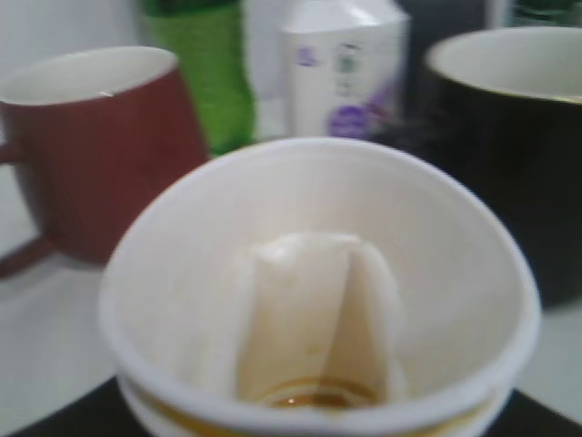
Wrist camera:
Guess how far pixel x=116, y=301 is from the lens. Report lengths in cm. about 7.2 centimetres
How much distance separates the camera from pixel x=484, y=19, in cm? about 29.6 centimetres
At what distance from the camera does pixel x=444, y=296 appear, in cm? about 8.9 centimetres
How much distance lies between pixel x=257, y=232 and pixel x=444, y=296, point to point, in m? about 0.044 metres
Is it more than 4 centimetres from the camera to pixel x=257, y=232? yes
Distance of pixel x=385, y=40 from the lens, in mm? about 199 millimetres
